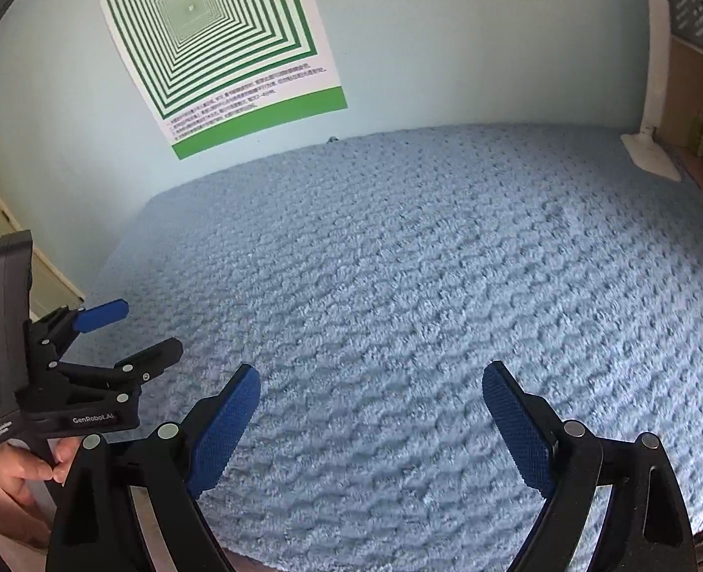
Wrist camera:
(1) Would the knobbly light-blue blanket at [442, 280] be more than 800 mm from the camera in this shot?
Solution: no
(2) How far is the spot at pixel [267, 194] away from the green-and-white striped poster at [217, 45]? Answer in mm.
Solution: 362
(3) depth from camera for the spot at pixel [386, 514]
Answer in mm.
Solution: 193
(4) Which is nearest the camera out of the spot at pixel [285, 209] and the spot at pixel [542, 200]?
Solution: spot at pixel [542, 200]
(5) How far away does the green-and-white striped poster at [217, 45] sit from the point where this was shot? Answer in mm.
Solution: 437
(6) How far away from the viewer does the spot at pixel [374, 46] sit? Answer in mm.
Solution: 426
(7) how about the spot at pixel [262, 501], is it farther than 500 mm from the camera
Solution: no
